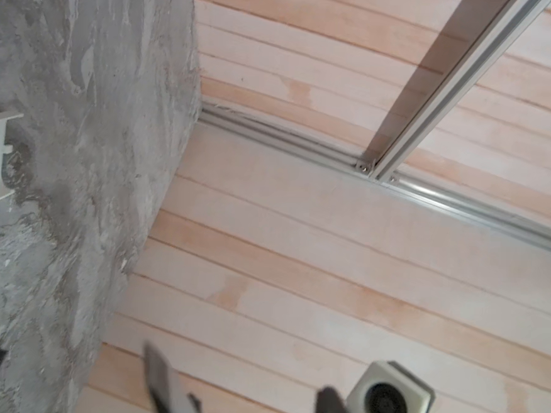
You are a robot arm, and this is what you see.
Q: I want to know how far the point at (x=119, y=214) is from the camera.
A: Somewhere near 55.1 cm.
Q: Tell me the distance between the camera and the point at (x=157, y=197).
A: It's about 70.9 cm away.
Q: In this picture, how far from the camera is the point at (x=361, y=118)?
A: Roughly 76.0 cm.
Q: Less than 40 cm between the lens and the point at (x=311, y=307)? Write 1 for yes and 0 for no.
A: 0
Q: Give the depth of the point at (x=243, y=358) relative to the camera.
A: The camera is 76.9 cm from the point at (x=243, y=358).
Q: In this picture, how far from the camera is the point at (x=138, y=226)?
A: It's about 65.2 cm away.
